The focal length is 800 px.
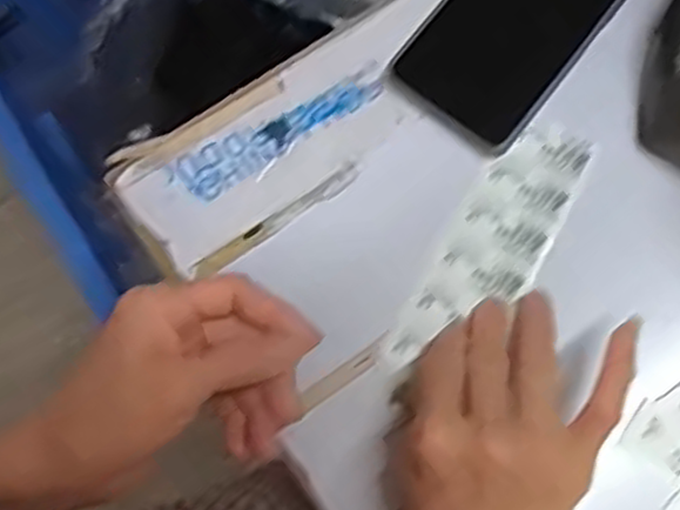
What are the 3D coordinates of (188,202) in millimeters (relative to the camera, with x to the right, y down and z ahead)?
(-75, -27, 439)

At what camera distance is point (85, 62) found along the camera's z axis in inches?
34.91

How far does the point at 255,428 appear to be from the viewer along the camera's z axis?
380 millimetres

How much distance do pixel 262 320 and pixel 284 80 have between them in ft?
0.467

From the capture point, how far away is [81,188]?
2.902 feet

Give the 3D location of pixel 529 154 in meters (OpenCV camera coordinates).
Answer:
(0.101, -0.053, 0.415)

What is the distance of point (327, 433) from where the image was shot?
400 mm

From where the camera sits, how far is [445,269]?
1.339 ft

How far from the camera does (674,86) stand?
0.376 metres

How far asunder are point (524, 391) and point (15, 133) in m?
0.697

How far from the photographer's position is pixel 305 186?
0.431 m

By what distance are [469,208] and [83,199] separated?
1.882 feet

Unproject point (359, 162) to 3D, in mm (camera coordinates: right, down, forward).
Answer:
(13, -49, 429)

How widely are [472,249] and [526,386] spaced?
9.0 centimetres

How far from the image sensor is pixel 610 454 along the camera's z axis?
1.256 feet

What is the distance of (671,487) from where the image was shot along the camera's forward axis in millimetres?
368
